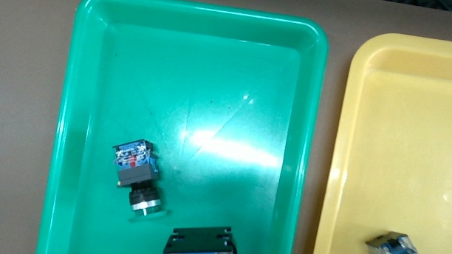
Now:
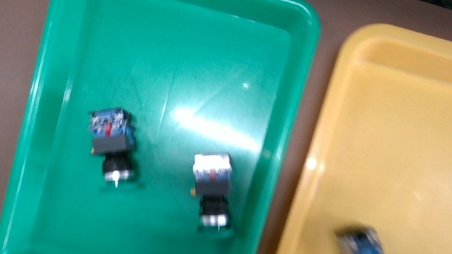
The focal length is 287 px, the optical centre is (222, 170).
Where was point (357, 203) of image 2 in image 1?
[385, 210]
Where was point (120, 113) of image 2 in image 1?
[143, 145]
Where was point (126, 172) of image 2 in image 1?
[153, 202]
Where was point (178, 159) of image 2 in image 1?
[201, 183]
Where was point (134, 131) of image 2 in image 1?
[156, 160]
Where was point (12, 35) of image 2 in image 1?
[36, 82]
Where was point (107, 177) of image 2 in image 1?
[135, 207]
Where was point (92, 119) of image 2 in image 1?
[117, 153]
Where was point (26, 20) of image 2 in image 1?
[48, 66]
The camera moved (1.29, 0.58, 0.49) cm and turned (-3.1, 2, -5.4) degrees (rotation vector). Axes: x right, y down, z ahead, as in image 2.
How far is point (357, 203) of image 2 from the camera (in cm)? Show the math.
Same point in image 1: (385, 210)
Lens distortion: small
Without the rotation = (385, 210) rotated by (3.1, -2, 5.4) degrees = (367, 208)
Disparity in x = 367 − 357 = 10 px
Pixels from centre = 367 − 222 = 145 px
Depth = (focal length × move right − pixels from centre × move ahead) ÷ disparity = (287 × 1.29 − 145 × 0.49) ÷ 10 = (370.23 − 71.05) ÷ 10 = 299.18 ÷ 10 = 29.9 cm
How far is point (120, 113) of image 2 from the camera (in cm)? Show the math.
Same point in image 1: (143, 145)
Lens distortion: small
Without the rotation = (143, 145) rotated by (3.1, -2, 5.4) degrees = (135, 121)
Disparity in x = 135 − 120 = 15 px
Pixels from centre = 135 − 222 = -87 px
Depth = (focal length × move right − pixels from centre × move ahead) ÷ disparity = (287 × 1.29 − (-87) × 0.49) ÷ 15 = (370.23 − (-42.63)) ÷ 15 = 412.86 ÷ 15 = 27.5 cm
